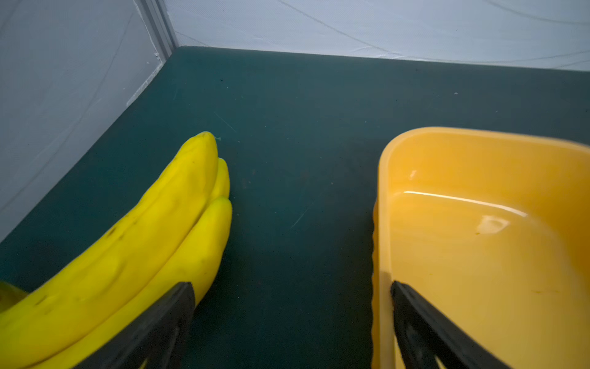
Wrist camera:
### Say the depth of the yellow storage box located at <478, 255>.
Around 0.161 m

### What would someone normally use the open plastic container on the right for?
Holding or storing things

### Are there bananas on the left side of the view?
Yes, there is a bunch of what look like bananas on the left.

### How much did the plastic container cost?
Can't tell from the photo

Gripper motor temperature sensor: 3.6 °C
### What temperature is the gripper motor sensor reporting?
The gripper motor sensor is reporting 3.6 °C.

